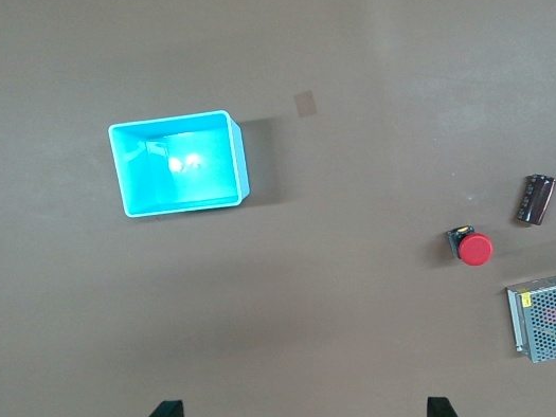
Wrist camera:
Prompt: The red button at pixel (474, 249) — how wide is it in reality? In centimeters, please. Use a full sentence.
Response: Measured across, the red button at pixel (474, 249) comes to 4 centimeters.

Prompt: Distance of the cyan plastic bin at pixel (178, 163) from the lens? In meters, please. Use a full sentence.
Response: The z-distance from the camera to the cyan plastic bin at pixel (178, 163) is 0.54 meters.

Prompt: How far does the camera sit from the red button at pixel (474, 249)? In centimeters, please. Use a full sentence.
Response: The distance from the camera to the red button at pixel (474, 249) is 48 centimeters.

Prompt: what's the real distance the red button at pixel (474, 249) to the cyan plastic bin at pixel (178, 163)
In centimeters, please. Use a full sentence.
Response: Measured in 3D, the distance from the red button at pixel (474, 249) to the cyan plastic bin at pixel (178, 163) is 39 centimeters.

